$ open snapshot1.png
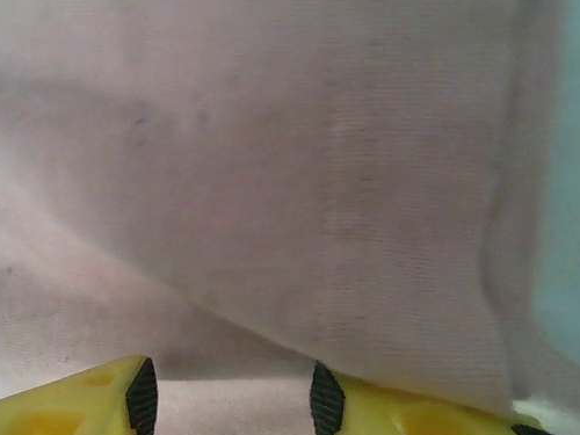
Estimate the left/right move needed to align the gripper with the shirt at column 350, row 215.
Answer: 20 mm to the right.
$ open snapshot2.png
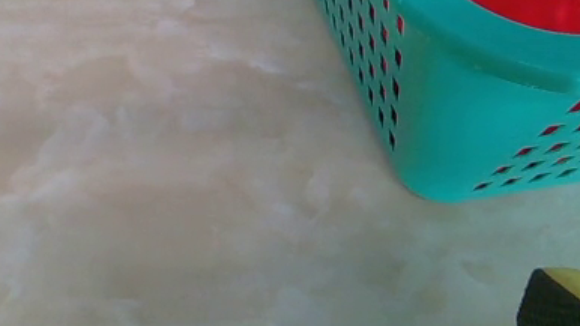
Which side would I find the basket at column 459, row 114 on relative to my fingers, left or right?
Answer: Right.
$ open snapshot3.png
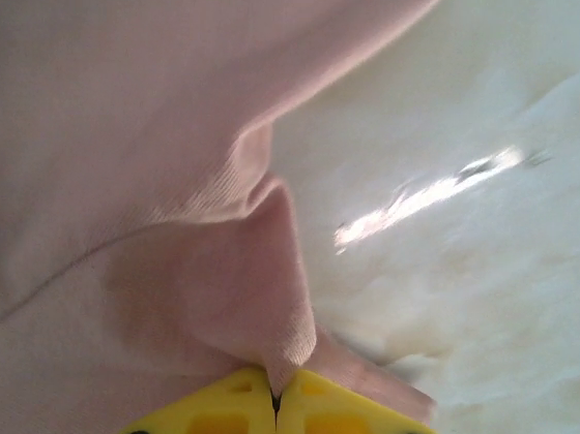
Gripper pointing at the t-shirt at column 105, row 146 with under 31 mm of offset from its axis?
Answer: No.
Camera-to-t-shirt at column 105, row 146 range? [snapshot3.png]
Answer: 89 mm.
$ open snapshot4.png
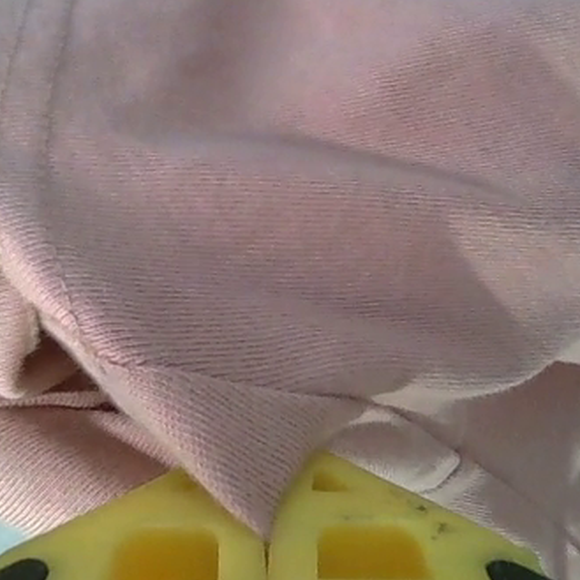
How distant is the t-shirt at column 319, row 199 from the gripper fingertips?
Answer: 39 mm.
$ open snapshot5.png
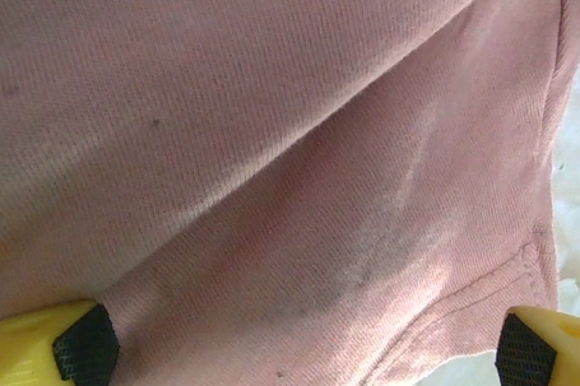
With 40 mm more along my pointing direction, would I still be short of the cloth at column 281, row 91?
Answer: No.
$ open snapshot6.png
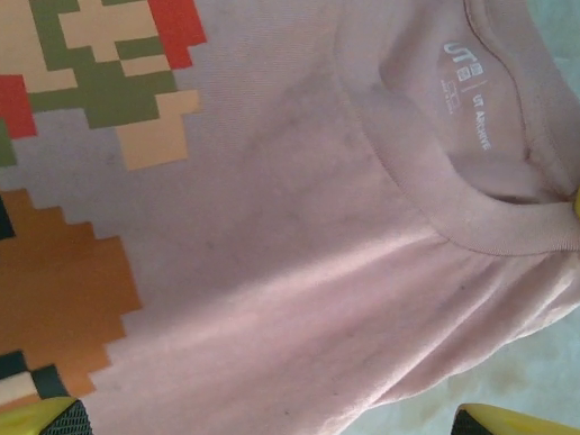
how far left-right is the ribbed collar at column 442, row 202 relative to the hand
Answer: 75 mm to the right.
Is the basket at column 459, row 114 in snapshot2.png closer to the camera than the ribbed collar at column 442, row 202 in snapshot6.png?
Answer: Yes.
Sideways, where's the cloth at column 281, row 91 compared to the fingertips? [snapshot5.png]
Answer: 4 mm to the left.
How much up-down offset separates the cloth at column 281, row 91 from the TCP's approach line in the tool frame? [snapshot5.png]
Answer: 41 mm up.
